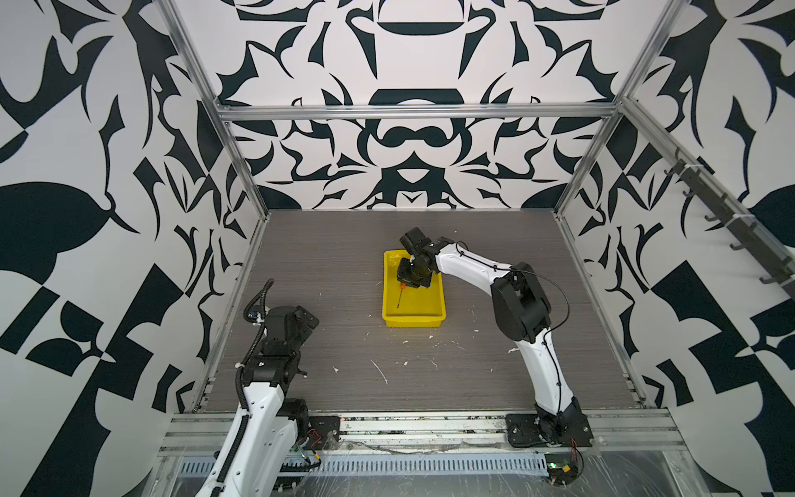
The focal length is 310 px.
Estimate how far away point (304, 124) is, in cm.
100.8
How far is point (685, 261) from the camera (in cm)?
73.6
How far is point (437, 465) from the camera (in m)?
0.715
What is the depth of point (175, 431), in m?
0.771
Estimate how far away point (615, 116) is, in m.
0.954
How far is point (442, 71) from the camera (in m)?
0.881
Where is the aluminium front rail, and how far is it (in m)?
(618, 431), 0.772 m
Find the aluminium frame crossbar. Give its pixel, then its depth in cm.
(601, 111), 96.5 cm
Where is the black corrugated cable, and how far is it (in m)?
(243, 403), 0.518 m
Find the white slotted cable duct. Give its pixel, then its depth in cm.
(484, 464), 71.6 cm
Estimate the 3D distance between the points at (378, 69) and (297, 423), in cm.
90.4
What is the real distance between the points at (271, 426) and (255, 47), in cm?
91.3
